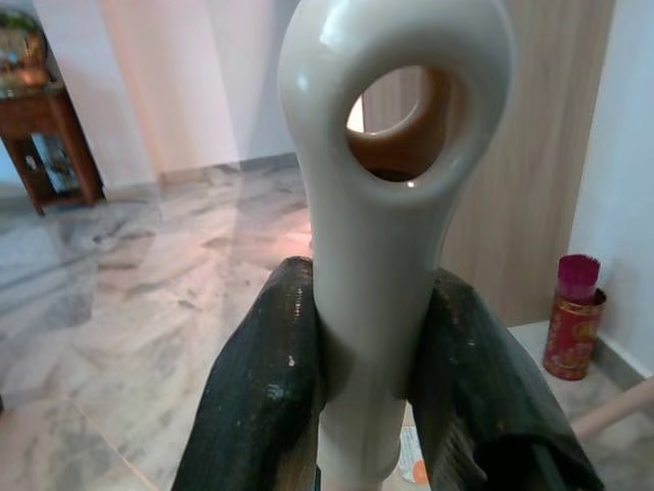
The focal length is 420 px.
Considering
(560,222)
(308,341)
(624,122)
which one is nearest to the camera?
(308,341)

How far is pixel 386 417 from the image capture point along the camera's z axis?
8.7cm

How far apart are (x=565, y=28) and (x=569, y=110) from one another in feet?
0.546

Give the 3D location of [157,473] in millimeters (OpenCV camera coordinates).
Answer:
(-375, 498, 910)

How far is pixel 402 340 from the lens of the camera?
71mm

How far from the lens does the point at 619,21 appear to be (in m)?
0.830

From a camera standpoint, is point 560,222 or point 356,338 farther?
point 560,222

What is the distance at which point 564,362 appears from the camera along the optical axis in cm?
97.1

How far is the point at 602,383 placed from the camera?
97.6 centimetres

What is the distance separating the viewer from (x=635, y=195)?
0.840 meters

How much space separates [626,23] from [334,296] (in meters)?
1.050

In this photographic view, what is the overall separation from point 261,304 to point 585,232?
1.115 meters

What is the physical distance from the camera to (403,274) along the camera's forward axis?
0.063 m

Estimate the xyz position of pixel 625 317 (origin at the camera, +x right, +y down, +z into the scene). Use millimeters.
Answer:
(650, 158, 907)

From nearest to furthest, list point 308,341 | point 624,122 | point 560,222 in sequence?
point 308,341 < point 624,122 < point 560,222

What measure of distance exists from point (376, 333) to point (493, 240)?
1036 mm

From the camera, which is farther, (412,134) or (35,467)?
(35,467)

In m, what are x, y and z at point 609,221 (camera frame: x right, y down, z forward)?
(0.619, -0.053, 0.914)

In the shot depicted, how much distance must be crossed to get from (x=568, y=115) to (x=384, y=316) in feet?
3.362

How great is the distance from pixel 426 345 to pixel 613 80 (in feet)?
3.387

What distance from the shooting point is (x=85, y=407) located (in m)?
1.106

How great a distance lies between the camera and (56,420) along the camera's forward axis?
3.530 feet

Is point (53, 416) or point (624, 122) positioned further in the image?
point (53, 416)
